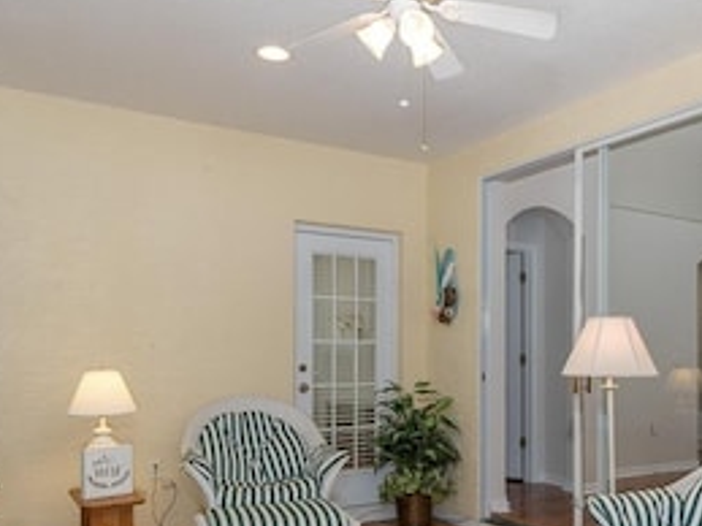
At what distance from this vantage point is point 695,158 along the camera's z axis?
4.01m

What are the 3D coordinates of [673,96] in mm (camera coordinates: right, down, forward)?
(1745, -895, 3846)

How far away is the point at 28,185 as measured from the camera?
4975 millimetres

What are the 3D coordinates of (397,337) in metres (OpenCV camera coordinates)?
(0.40, 0.61, 5.91)

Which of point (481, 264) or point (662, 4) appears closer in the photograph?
point (662, 4)

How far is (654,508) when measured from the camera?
294 cm

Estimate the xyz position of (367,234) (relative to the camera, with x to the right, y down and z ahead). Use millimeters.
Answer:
(180, -196, 5944)

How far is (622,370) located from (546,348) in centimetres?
322

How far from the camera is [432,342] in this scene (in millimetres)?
5890

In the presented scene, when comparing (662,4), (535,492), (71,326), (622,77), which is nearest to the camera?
(662,4)

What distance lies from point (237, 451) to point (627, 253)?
2677 millimetres

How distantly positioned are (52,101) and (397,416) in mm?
2965

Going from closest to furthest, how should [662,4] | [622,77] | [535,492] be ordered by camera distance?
[662,4]
[622,77]
[535,492]

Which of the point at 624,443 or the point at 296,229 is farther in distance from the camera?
the point at 296,229

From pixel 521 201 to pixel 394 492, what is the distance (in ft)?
7.81

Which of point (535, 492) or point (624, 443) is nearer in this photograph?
point (624, 443)

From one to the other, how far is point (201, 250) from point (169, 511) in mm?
1751

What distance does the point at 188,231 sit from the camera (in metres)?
5.32

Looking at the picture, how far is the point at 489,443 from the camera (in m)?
5.27

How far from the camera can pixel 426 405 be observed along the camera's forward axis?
570 cm

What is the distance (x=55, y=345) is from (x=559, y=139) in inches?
132

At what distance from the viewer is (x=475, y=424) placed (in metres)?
5.26

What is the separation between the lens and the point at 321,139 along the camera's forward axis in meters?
5.62
